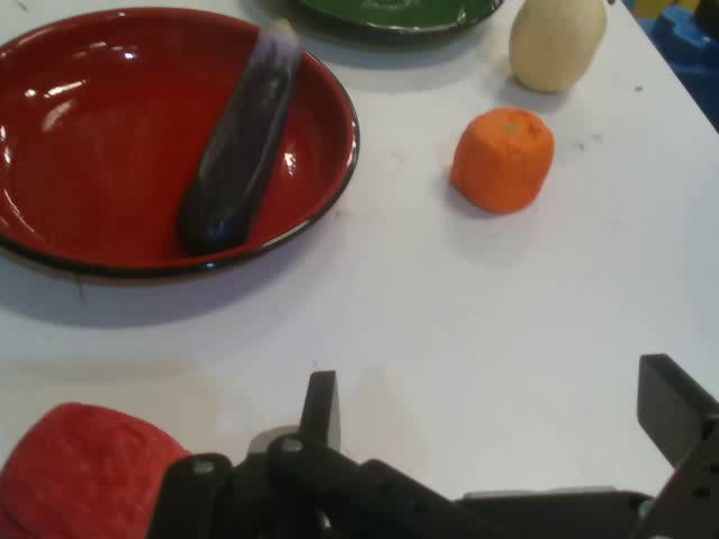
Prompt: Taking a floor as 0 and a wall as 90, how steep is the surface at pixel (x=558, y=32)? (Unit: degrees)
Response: 73°

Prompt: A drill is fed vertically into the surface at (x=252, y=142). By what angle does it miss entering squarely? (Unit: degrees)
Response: 15°

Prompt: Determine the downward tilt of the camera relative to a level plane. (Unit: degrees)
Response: 50°

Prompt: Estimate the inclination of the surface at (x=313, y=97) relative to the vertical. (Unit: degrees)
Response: 33°

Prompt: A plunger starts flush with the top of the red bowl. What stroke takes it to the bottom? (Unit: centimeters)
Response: 3.4 centimeters

